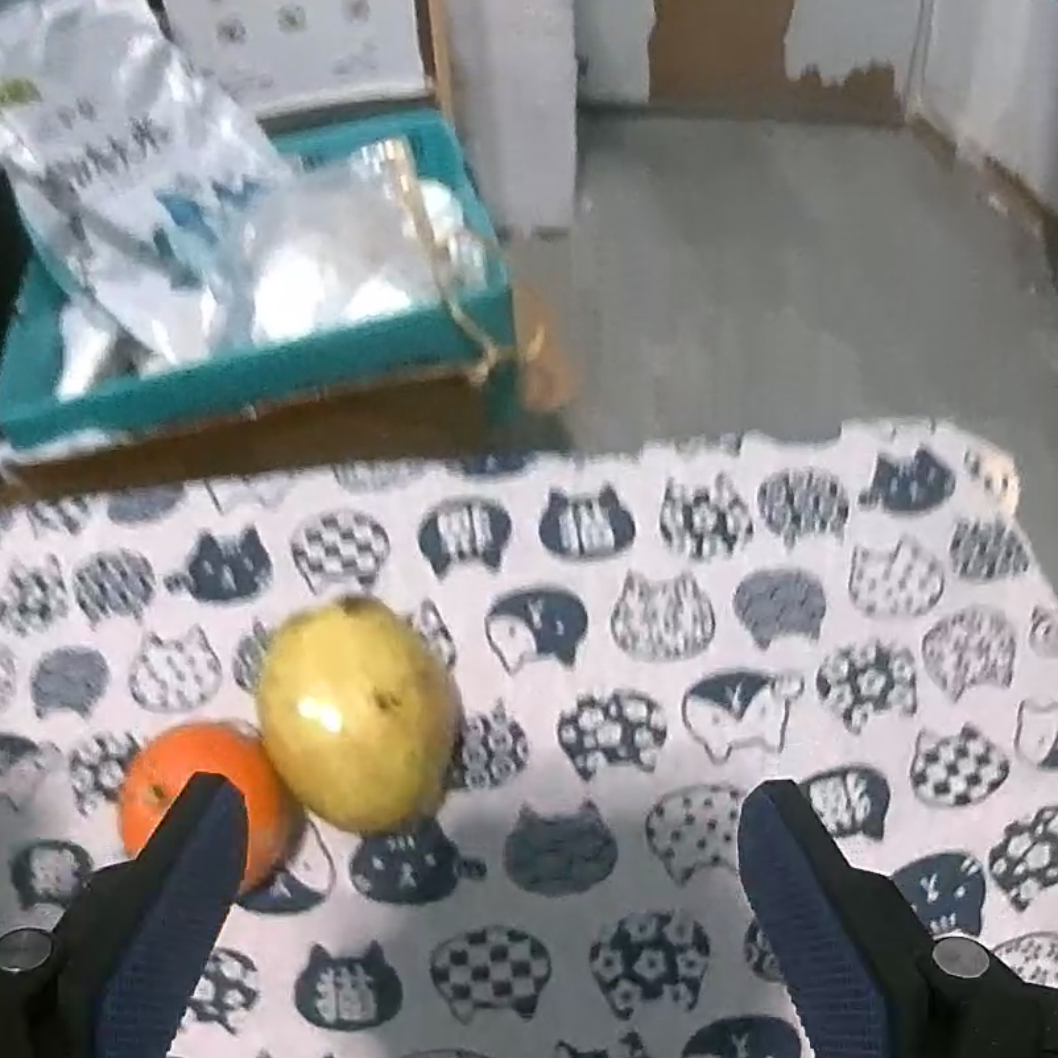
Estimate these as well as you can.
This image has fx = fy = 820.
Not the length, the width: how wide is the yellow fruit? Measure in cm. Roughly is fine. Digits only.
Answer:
7
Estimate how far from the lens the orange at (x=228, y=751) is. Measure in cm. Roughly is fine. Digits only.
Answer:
26
